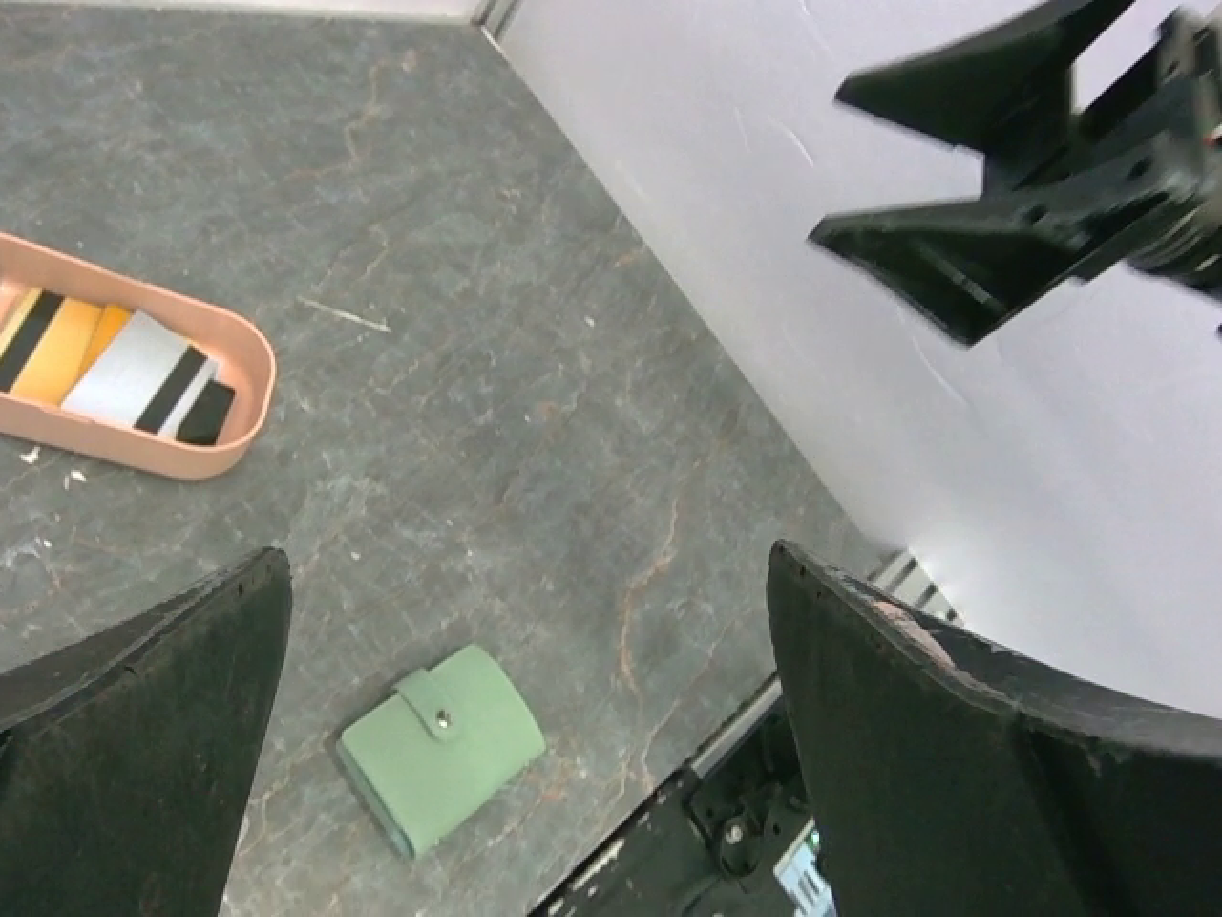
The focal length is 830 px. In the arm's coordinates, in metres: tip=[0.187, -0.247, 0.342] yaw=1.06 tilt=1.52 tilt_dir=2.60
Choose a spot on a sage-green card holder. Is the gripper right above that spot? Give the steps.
Sage-green card holder: pixel (447, 740)
Going straight down, the gripper lands at: (189, 868)
Offset right in the image ≈ 0.118 m
Offset up in the image ≈ 0.072 m
Image right, in the arm's axes = (cos(yaw), sin(yaw)) = (cos(1.06), sin(1.06)) = (0.489, 0.872)
Image up, in the arm's axes = (-sin(yaw), cos(yaw)) = (-0.872, 0.489)
Move = offset right · image right + offset up · image up = 0.118 · (0.489, 0.872) + 0.072 · (-0.872, 0.489) = (-0.005, 0.138) m
Target = tip + move = (0.187, -0.247) + (-0.005, 0.138) = (0.182, -0.109) m
Length of the move = √((-0.005)² + 0.138²) = 0.138 m
Lined up (within 0.02 m)? 0.138 ≥ 0.02, so no
